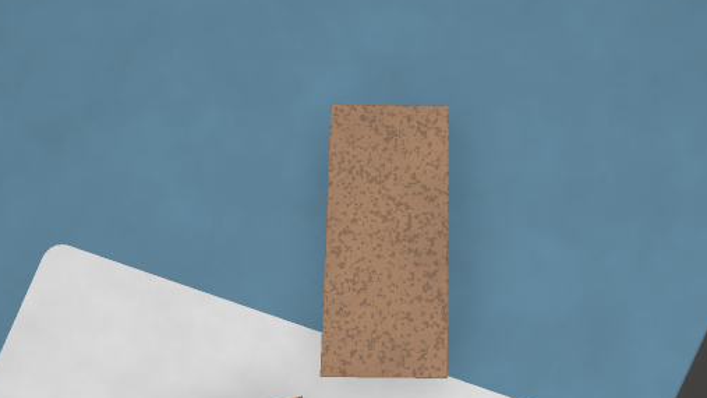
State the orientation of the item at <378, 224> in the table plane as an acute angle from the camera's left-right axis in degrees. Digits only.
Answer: 88
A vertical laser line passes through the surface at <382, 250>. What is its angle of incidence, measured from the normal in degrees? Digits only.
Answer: 0
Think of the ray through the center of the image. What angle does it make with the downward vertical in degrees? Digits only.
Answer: 13
